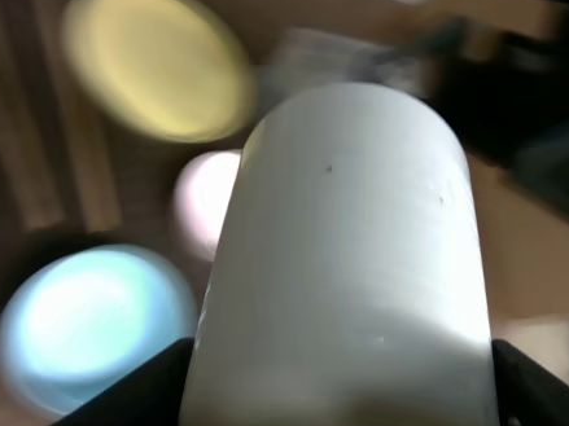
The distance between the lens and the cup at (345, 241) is 7.6 centimetres.
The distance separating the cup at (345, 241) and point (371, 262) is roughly 0.6 centimetres.
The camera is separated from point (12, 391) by 32.1 centimetres.
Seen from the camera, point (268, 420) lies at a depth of 6.2 centimetres.
